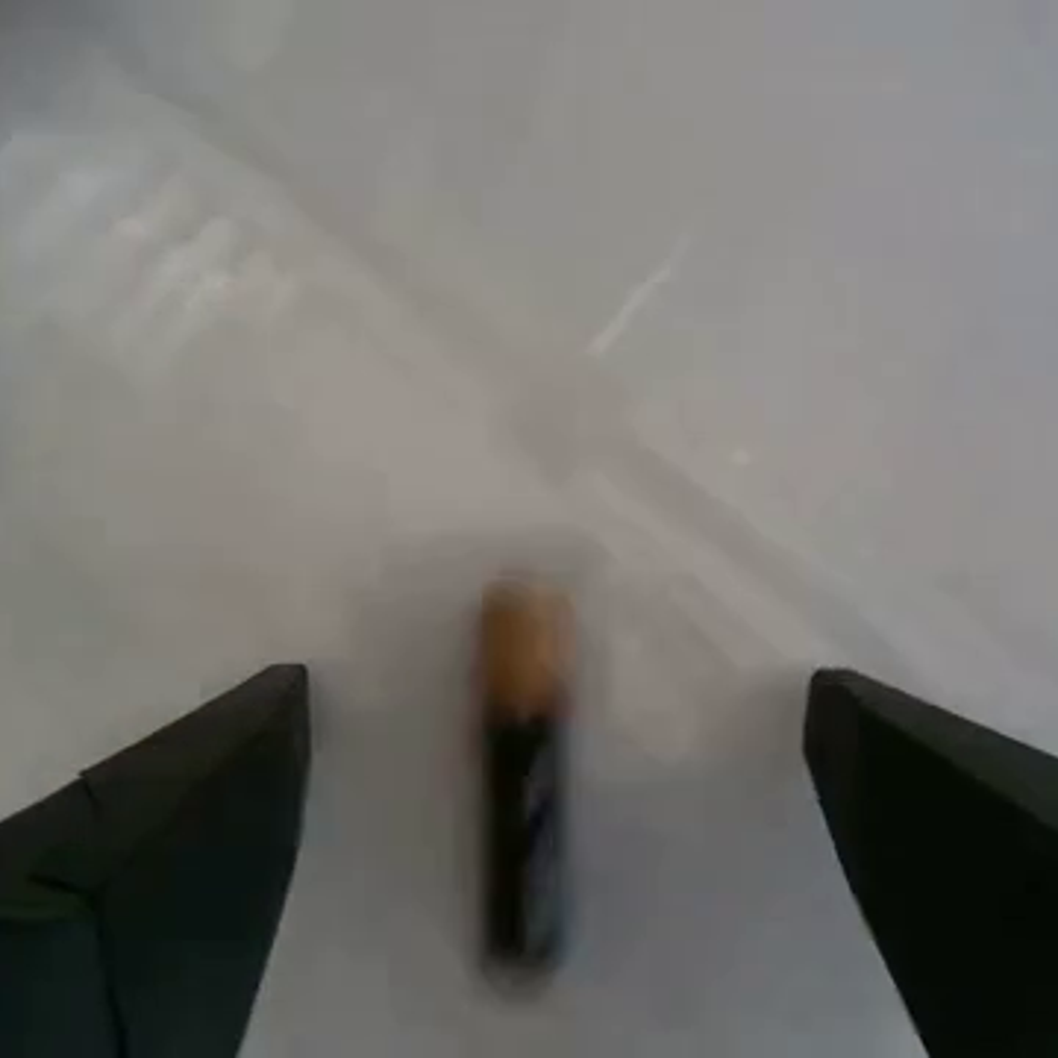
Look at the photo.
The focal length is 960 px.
### how long is the black-and-copper battery actually, not in the image
Answer in a sentence.
It's about 4.8 cm long.

